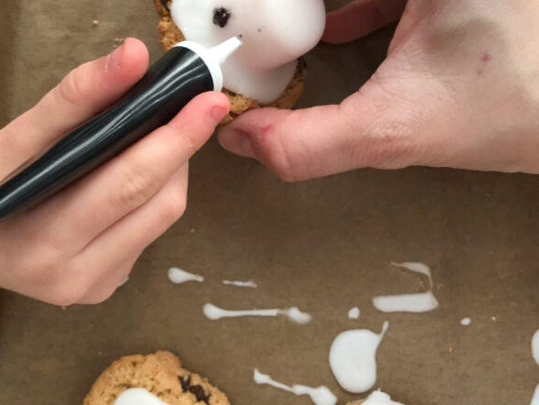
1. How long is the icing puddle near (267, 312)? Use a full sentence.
Along its longest axis, the icing puddle near (267, 312) measures 3.8 cm.
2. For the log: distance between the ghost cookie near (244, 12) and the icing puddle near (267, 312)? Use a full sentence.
The actual distance between the ghost cookie near (244, 12) and the icing puddle near (267, 312) is close to 11.3 cm.
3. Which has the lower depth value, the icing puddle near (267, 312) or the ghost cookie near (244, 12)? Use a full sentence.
Depth-wise, of the icing puddle near (267, 312) and the ghost cookie near (244, 12), the nearer is the ghost cookie.
